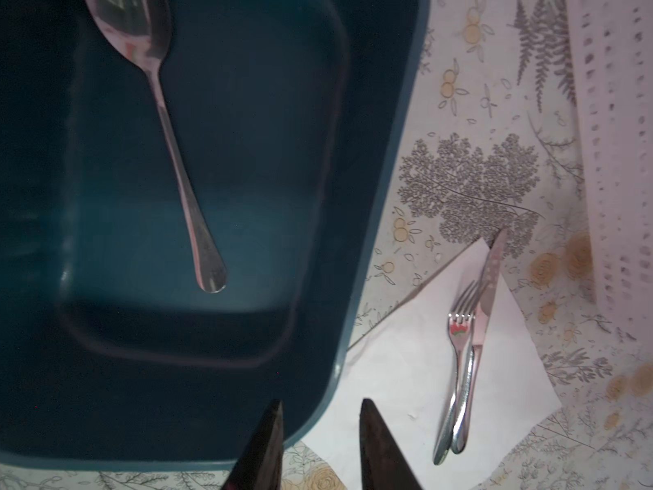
Operator: From the camera's viewpoint, should the fork seen at (460,315) be moved left or right to close the sideways gap to the spoon seen at (134,23)? Return JSON.
Robot: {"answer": "left"}
Operator: Sweeping a vertical line from the image's left edge toward its right, would it reach the fork seen at (460,315) before the spoon seen at (134,23)? Return JSON.
Robot: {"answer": "no"}
Operator: Which sideways direction, left or right, would not bring the gripper nearer to the silver knife seen at (490,274) as the camera sees it? Return JSON.
Robot: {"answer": "left"}
Operator: Scrolling through this picture from its lower end, which of the spoon seen at (134,23) or the fork seen at (460,315) do you come across first? Return JSON.
Robot: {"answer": "the fork"}
Operator: Splitting the photo into two halves along a vertical line through the gripper, is the silver knife seen at (490,274) found in the right or left part? Return JSON.
Robot: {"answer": "right"}
Operator: Would the camera flash's light be stronger by the time it reached the spoon seen at (134,23) than at the fork seen at (460,315)? Return JSON.
Robot: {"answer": "yes"}
